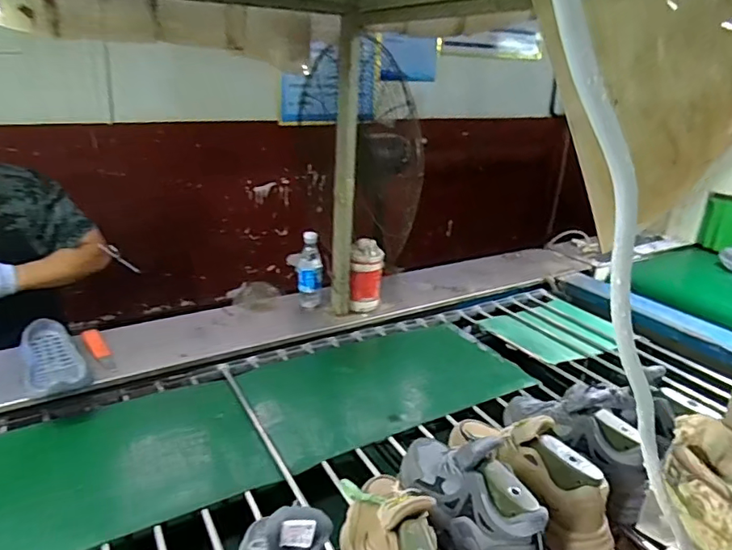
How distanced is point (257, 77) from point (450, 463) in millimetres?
2048

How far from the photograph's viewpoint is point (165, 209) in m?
2.293

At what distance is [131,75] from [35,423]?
1506 mm

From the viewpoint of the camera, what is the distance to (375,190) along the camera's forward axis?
173.4 cm

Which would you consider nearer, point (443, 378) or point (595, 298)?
point (443, 378)

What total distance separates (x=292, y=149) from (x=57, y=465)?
190.9cm

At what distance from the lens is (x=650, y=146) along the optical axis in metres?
0.253

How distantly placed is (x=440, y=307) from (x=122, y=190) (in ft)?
4.742

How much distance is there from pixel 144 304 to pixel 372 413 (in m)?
1.553

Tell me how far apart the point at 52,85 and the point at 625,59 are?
215.4 centimetres

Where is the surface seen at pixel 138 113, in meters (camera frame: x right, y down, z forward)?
(-0.909, -0.644, 2.085)

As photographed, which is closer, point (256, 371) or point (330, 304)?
point (256, 371)

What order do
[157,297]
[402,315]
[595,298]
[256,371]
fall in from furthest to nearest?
[157,297]
[595,298]
[402,315]
[256,371]

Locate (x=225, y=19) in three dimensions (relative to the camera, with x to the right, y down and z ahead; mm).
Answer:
(-280, -507, 1037)

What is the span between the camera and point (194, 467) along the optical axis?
90.9 cm

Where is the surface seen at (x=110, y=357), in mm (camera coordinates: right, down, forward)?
(-553, 177, 1128)

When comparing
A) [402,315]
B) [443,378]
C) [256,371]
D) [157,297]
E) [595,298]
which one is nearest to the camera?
[256,371]

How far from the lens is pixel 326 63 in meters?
1.901

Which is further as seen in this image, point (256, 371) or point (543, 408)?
point (256, 371)

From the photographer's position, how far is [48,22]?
868 millimetres

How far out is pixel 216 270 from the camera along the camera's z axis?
2536mm

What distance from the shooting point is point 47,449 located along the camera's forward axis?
0.917 m

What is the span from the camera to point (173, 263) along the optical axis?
2398mm
